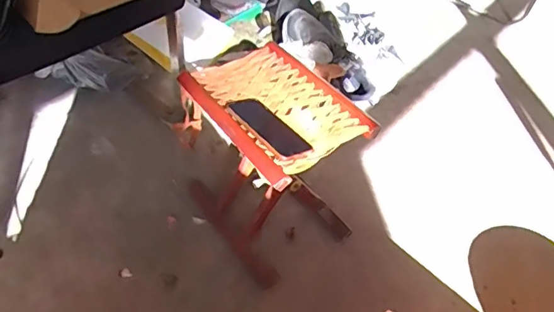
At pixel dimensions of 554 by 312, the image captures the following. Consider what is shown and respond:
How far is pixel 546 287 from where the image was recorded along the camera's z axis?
3.498 ft

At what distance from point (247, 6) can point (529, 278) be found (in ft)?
3.775

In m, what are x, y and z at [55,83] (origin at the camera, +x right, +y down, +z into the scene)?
(-0.617, -0.202, 1.394)

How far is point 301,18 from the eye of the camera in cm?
129.9

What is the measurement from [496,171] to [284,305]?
688mm

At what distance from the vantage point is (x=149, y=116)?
1.280 m

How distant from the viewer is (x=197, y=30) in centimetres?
139.2

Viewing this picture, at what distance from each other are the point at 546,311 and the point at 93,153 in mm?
1056

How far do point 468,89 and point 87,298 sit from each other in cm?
121.4

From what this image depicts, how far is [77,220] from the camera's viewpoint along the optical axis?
1099 mm

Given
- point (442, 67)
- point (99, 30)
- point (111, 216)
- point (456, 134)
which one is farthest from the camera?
point (442, 67)

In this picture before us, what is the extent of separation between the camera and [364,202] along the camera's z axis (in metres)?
1.205

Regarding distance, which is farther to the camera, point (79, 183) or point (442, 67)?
point (442, 67)

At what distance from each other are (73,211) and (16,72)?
16.45 inches

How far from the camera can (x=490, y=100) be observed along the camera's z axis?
1.515m

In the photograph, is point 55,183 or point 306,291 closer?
point 306,291

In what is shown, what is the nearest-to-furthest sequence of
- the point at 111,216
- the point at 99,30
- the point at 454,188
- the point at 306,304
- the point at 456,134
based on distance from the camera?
the point at 99,30
the point at 306,304
the point at 111,216
the point at 454,188
the point at 456,134

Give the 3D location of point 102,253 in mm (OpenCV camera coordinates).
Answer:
(-363, 204, 1044)

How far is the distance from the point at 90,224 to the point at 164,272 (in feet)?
0.729

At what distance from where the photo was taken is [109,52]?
4.217 feet

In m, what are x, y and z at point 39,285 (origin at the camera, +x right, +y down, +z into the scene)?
(-0.463, 0.253, 0.978)

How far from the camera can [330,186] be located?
3.970ft

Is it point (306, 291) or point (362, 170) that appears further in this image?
point (362, 170)
